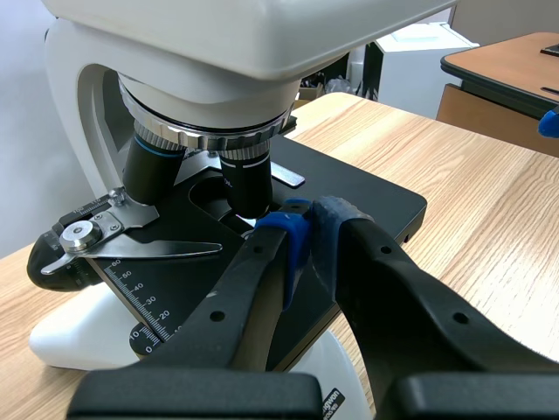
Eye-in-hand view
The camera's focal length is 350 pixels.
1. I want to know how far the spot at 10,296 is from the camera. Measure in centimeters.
37.5 centimeters
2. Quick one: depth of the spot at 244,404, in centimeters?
4.3 centimeters
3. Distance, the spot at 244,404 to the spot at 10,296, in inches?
17.7 inches
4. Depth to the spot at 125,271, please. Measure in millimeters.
150 millimeters
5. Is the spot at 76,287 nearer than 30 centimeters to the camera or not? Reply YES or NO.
YES
